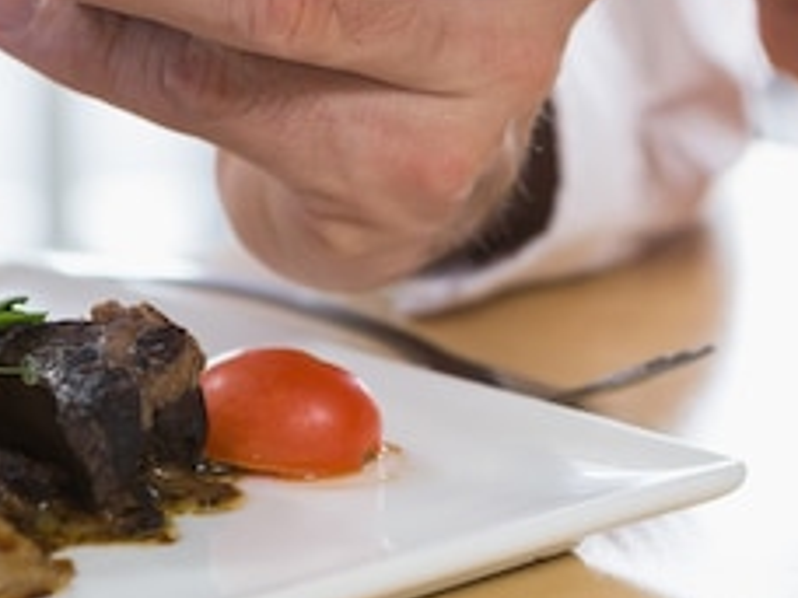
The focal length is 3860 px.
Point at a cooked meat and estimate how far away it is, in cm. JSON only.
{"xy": [43, 417], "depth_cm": 59.5}
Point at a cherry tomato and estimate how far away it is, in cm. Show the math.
Pixel: (288, 414)
Opposite edges: (204, 396), (379, 435)
Span in pixels = sqrt((379 - 204)^2 + (435 - 396)^2) = 179 px
True span ≈ 3.0 cm
Distance = focal length * true span / span in pixels = 3860 * 3.0 / 179 = 64.7 cm
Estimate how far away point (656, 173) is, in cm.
89.5
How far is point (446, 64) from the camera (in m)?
0.745
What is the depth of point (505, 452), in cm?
64.7
